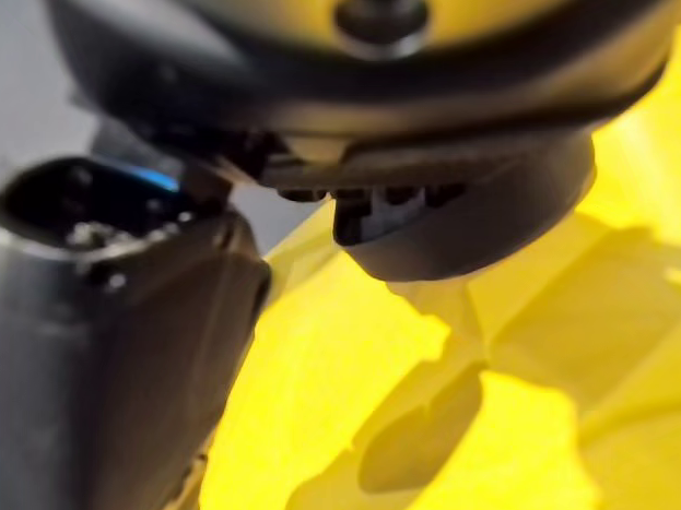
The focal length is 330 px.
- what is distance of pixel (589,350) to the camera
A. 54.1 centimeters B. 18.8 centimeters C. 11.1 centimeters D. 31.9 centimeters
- C
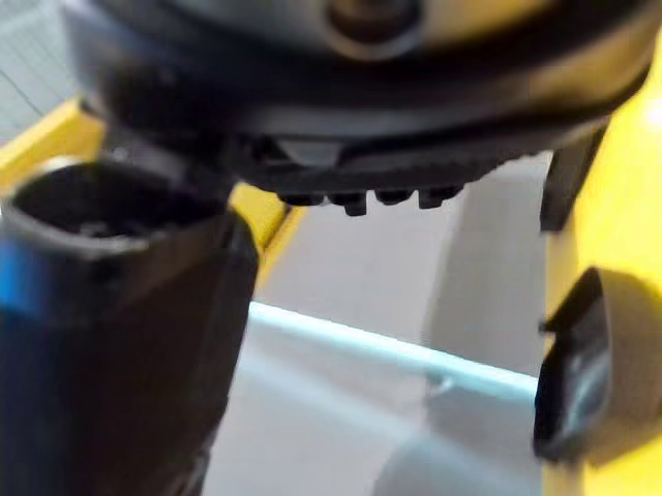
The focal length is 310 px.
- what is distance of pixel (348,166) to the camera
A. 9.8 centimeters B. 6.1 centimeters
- B
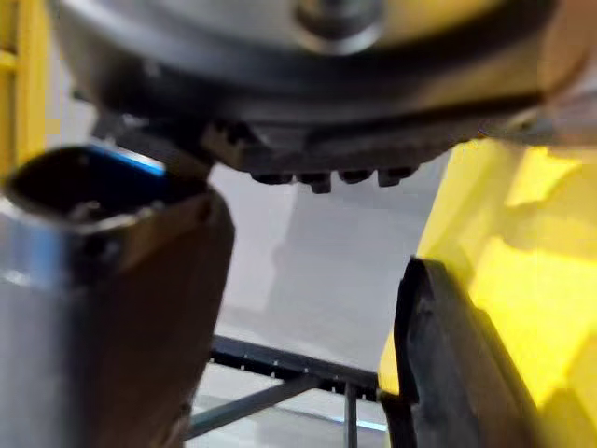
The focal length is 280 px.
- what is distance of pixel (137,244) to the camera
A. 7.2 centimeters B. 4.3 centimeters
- B
